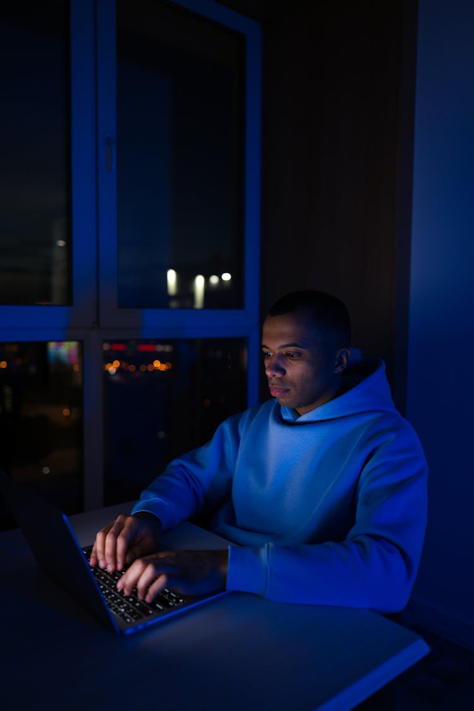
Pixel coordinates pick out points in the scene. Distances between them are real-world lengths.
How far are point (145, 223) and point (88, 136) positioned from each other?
0.44 meters

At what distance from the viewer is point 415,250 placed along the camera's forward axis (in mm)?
2141

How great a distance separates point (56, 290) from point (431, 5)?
1878 mm

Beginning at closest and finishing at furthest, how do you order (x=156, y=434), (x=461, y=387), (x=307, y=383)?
(x=307, y=383), (x=461, y=387), (x=156, y=434)

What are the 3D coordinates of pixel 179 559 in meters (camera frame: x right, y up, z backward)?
(-0.11, -0.40, -1.04)

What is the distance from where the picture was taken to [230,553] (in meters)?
1.05

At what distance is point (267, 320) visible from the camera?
5.00ft

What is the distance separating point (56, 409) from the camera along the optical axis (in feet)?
7.52

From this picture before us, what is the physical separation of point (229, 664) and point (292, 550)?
275 millimetres

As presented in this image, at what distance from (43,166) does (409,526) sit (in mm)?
1948

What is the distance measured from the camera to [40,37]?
2.14m

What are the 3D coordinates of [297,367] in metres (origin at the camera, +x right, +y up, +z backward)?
(0.17, -0.03, -1.44)

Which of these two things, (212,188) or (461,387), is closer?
(461,387)

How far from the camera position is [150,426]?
8.55 feet

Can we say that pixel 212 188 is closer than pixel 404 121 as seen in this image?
No

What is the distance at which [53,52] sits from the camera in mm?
2160

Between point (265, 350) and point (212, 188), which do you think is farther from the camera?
point (212, 188)

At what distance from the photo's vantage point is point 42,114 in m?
2.17

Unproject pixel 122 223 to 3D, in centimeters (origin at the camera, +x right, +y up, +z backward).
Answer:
(-51, 59, -235)

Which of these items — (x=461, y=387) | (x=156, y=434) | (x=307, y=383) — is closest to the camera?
(x=307, y=383)

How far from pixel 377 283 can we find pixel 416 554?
136cm

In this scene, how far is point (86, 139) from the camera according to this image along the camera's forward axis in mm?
2188

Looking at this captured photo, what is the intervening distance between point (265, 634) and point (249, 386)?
6.05 feet
